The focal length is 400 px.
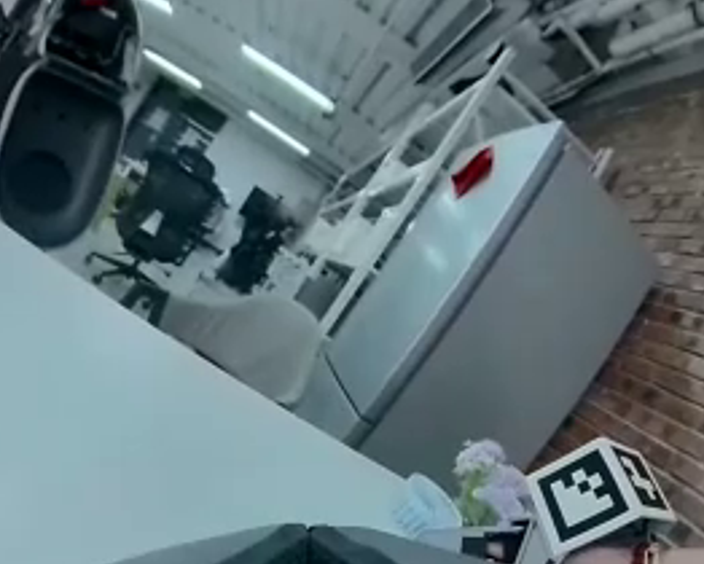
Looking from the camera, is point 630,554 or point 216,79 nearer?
point 630,554

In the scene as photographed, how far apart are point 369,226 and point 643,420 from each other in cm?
136.4

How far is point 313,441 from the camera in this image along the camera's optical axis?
429 mm

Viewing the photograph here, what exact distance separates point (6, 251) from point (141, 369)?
0.667ft

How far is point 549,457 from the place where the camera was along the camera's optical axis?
3.579 ft

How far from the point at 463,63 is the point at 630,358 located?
7.523ft

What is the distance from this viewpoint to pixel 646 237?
127.4 centimetres

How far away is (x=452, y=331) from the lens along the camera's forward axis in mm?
935

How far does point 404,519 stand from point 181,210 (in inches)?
100.93

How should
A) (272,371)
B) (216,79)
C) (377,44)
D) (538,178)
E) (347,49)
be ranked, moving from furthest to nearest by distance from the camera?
(216,79) > (347,49) > (377,44) > (272,371) > (538,178)

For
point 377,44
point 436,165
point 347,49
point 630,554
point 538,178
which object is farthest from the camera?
point 347,49

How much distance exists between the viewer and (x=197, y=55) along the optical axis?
4.25 m

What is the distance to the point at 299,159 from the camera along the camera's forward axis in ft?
15.73

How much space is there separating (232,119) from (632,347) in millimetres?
4660

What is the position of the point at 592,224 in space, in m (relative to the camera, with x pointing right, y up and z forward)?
(0.612, 0.155, 0.984)

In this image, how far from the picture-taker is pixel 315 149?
468.4cm

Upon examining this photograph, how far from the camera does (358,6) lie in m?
3.14

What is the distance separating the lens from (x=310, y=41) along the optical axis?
13.022ft

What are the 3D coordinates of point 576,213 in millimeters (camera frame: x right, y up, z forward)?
(558, 176, 970)

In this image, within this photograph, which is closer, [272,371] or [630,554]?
[630,554]

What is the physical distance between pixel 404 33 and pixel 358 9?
0.43 meters

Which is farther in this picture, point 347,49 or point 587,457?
point 347,49

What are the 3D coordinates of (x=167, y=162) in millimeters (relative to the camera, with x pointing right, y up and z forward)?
(-1176, 802, 2464)
